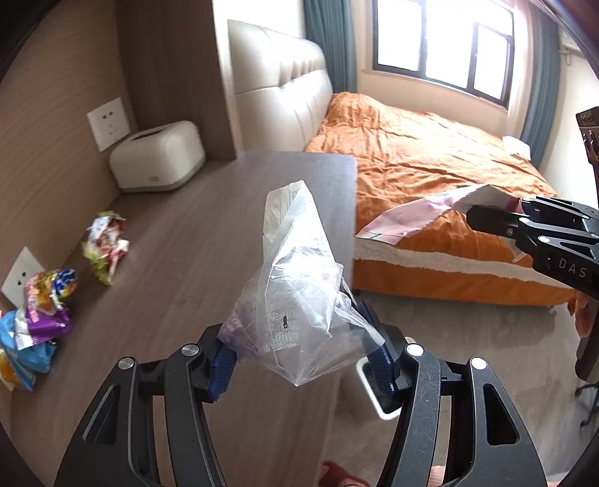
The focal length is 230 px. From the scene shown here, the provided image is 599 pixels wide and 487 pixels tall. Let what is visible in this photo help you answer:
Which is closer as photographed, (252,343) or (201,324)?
(252,343)

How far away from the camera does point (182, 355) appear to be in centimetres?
6.9

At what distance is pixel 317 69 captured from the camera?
122.3 cm

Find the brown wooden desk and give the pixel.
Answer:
[210,240]

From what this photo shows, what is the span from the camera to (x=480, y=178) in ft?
2.795

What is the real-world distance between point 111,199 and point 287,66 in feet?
2.391

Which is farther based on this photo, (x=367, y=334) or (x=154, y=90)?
(x=154, y=90)

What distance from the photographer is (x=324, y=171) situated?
0.331 meters

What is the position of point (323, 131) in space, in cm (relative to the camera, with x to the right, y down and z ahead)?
(12.3, -63.9, 112.8)

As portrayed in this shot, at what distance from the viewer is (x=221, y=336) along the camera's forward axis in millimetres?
83

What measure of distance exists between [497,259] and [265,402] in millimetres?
888

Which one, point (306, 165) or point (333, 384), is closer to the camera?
point (333, 384)

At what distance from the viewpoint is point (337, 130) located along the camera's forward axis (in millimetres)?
1165

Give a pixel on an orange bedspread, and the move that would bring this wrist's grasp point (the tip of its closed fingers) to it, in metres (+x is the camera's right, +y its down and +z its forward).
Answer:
(419,157), offset (0.579, -0.481, 0.817)

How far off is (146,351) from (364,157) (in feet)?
3.263

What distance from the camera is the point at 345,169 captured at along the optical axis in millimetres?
334

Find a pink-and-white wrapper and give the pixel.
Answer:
[416, 217]

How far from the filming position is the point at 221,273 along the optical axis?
0.689 ft

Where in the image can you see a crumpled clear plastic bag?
[296,296]

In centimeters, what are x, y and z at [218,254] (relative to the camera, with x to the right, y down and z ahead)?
(-8.4, 0.5, 22.6)

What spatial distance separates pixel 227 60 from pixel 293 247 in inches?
14.19
